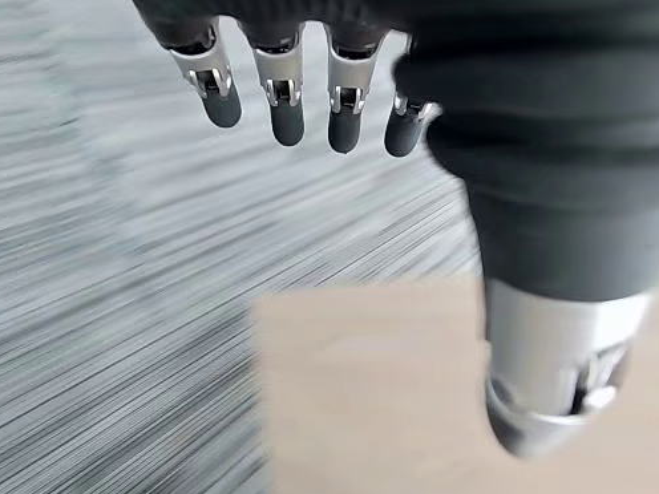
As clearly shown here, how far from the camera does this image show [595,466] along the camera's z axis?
325 mm

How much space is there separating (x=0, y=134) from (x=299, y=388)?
0.540 metres

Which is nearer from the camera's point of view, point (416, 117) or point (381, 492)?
point (416, 117)

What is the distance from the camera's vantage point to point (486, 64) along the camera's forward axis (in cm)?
5.1

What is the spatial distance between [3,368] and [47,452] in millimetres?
126

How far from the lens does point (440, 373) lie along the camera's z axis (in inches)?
16.82

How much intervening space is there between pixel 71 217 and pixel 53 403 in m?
0.256

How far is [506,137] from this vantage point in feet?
0.180

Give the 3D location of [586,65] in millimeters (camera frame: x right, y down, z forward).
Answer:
(28, -20, 46)

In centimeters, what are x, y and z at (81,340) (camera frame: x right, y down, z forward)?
(-35.1, 13.2, 57.7)

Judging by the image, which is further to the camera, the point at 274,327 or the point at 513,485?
the point at 274,327

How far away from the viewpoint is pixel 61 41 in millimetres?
602

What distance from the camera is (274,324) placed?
2.127 ft

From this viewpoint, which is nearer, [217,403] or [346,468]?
[346,468]

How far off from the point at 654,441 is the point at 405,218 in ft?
2.719

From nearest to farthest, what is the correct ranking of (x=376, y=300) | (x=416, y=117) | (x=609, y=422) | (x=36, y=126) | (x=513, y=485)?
1. (x=416, y=117)
2. (x=609, y=422)
3. (x=513, y=485)
4. (x=376, y=300)
5. (x=36, y=126)

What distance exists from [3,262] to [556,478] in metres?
0.660

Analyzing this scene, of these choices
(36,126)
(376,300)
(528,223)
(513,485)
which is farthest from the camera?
(36,126)

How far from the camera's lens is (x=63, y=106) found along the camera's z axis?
23.36 inches

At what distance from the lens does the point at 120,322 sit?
0.613m

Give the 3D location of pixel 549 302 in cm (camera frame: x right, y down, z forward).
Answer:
(3.2, 0.8, 6.1)

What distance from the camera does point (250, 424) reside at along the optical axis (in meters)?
0.737

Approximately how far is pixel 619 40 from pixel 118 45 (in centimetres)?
77.5
